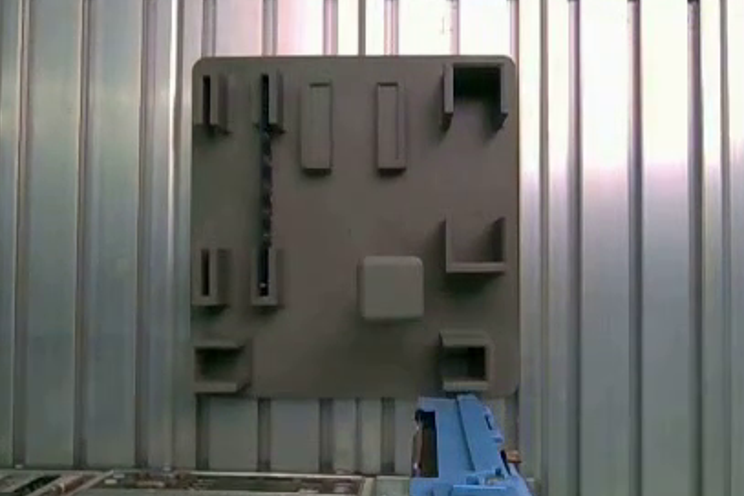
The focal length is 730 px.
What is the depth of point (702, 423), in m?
0.465
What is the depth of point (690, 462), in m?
0.464
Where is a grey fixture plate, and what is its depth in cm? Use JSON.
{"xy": [381, 290], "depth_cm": 32.1}
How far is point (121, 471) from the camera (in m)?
0.444
